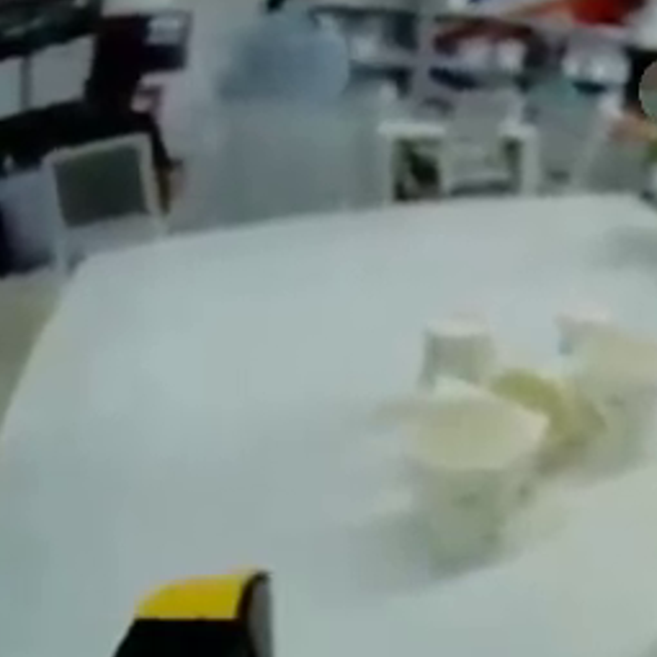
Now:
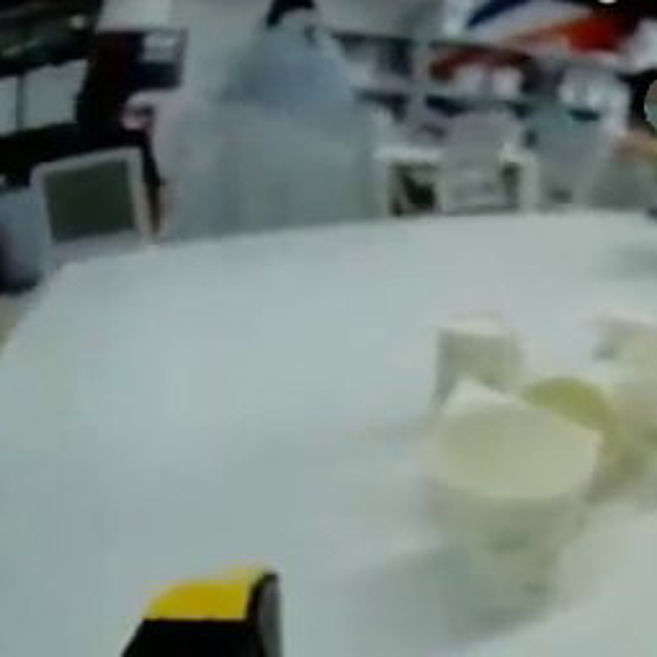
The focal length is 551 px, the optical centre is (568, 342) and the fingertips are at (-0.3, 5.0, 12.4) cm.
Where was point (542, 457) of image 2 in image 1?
[493, 440]
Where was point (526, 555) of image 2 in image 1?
[481, 512]
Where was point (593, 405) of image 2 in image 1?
[547, 396]
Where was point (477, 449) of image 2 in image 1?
[444, 433]
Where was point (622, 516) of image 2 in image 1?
[564, 487]
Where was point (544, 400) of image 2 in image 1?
[508, 390]
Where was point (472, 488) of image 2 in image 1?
[438, 463]
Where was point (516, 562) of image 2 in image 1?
[474, 517]
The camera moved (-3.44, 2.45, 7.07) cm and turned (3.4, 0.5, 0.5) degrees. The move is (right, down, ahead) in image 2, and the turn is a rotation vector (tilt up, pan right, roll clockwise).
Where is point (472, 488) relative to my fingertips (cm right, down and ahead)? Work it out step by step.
Match in image 1: (438, 463)
Lens distortion: too large to triangulate
Estimated depth ≈ 20.3 cm
Right of the camera ≈ -3.6 cm
Down from the camera ≈ 5.6 cm
From the fingertips = (right, down, depth) - fingertips = (-3.6, 5.6, 20.3) - (-0.3, 5.0, 12.4) = (-3.3, 0.6, 7.9) cm
Between the fingers? no
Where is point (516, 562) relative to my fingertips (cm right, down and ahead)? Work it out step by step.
Match in image 1: (474, 517)
Lens distortion: too large to triangulate
Estimated depth ≈ 21.7 cm
Right of the camera ≈ -2.2 cm
Down from the camera ≈ 9.2 cm
From the fingertips = (right, down, depth) - fingertips = (-2.2, 9.2, 21.7) - (-0.3, 5.0, 12.4) = (-1.9, 4.2, 9.3) cm
Between the fingers? no
